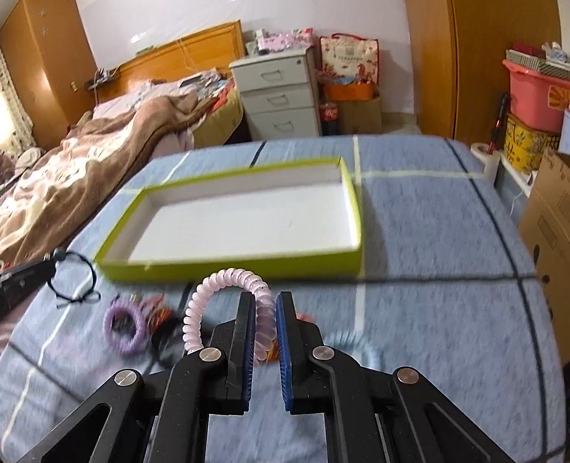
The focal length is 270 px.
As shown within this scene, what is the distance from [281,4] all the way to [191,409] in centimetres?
191.5

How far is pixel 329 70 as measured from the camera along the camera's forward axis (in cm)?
139.2

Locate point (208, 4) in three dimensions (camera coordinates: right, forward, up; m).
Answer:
(-0.476, 1.330, 1.551)

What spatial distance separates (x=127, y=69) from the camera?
163.8 centimetres

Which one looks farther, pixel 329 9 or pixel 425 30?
pixel 329 9

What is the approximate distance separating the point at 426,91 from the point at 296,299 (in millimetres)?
1436

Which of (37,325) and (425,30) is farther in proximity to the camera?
(425,30)

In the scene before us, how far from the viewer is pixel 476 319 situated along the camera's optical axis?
168 mm

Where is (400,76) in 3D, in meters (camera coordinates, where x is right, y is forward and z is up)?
(0.761, 1.442, 0.983)

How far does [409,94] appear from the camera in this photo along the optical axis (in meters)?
1.505

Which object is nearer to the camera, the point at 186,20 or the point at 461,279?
the point at 461,279

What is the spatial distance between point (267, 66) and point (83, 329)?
4.347 feet

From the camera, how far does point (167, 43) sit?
1478 mm

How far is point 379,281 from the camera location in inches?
8.55

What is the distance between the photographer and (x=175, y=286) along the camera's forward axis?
9.80 inches

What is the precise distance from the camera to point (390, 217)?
27.2cm

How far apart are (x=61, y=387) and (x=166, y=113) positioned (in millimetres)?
1006
